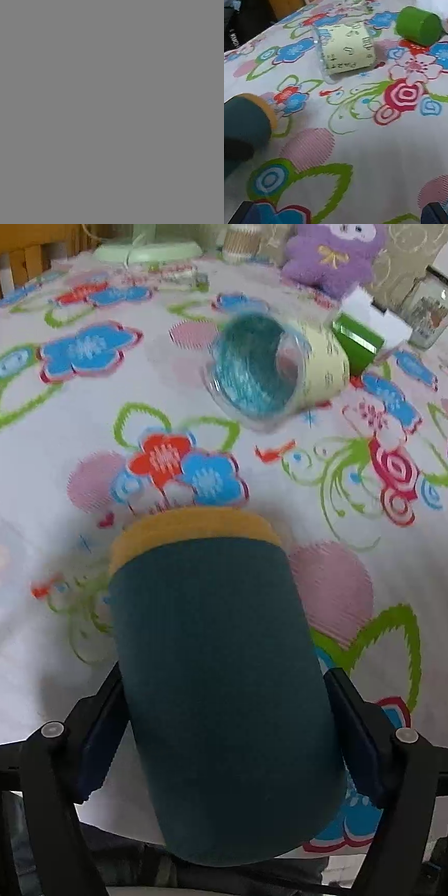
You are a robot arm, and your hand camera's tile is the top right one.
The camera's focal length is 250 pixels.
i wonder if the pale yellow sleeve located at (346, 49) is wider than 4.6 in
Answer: no
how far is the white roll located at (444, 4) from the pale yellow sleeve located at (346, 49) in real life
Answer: 6.3 in
